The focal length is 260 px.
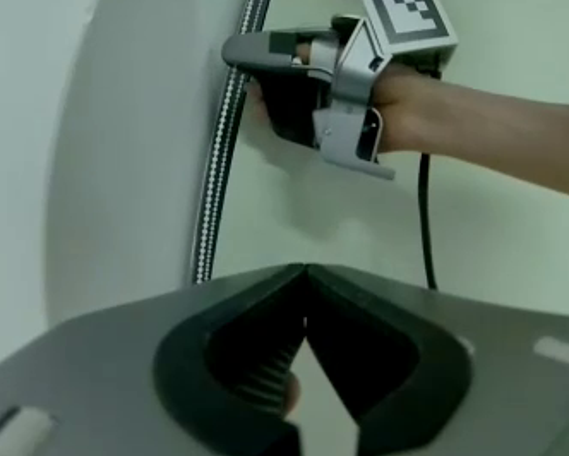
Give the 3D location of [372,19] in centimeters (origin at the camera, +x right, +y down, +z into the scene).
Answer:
(5.9, -13.6, 12.7)

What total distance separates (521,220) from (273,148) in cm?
37.1

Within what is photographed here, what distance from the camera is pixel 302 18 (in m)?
0.23

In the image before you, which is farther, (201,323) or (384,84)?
(384,84)

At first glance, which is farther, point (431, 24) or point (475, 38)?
point (475, 38)

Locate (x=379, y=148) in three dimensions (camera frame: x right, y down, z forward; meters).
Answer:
(0.077, -0.061, 0.192)

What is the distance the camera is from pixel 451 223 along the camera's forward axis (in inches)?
11.70

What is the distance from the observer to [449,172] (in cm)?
28.2

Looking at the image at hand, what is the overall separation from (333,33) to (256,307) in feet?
0.59

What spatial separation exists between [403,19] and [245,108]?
0.19 m

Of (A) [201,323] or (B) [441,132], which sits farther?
(B) [441,132]

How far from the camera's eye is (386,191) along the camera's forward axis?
0.29 m

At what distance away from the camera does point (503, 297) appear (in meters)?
0.33

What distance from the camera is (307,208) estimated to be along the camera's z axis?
0.29 meters

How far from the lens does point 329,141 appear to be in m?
0.18

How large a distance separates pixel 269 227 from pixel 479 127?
22.9 cm

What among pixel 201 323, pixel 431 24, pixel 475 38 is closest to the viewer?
pixel 201 323

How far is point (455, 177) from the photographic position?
0.930ft

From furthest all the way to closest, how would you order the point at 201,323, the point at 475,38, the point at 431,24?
the point at 475,38 > the point at 431,24 > the point at 201,323

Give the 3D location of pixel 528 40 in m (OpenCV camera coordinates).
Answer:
(0.399, -0.267, 0.234)

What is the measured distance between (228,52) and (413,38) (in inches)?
5.87

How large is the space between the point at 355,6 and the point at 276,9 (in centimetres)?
10.1

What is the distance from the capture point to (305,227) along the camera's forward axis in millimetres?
298
